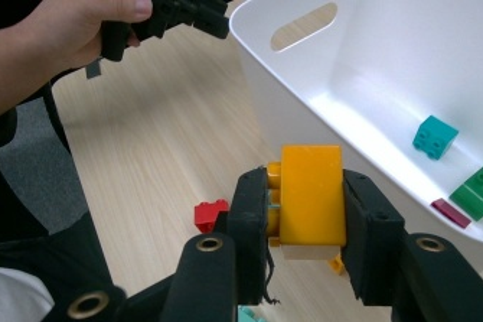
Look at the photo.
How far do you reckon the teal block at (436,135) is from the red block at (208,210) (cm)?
22.9
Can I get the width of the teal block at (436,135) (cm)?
3.2
